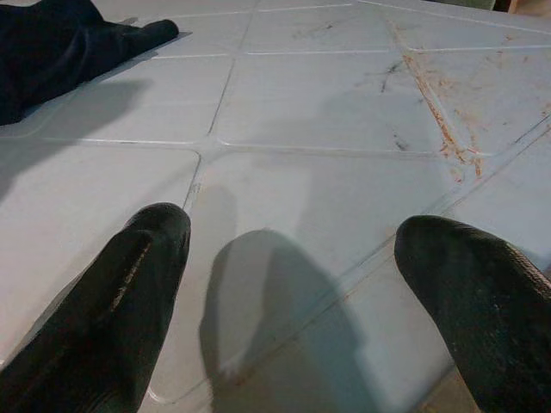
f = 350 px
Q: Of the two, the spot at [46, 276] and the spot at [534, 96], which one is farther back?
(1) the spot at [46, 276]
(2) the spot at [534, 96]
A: 2
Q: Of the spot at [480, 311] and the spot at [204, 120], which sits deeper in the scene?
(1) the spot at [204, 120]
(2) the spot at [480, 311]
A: 1
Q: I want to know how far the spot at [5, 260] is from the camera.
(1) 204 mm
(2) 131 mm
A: 2
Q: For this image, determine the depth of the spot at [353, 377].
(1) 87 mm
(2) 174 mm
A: 1
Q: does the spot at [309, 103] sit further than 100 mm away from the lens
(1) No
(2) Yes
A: 2
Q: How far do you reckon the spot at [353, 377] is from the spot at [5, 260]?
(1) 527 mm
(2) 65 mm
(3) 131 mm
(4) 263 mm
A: 3
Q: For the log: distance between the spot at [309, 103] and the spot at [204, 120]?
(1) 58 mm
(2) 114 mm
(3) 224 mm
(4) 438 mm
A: 1
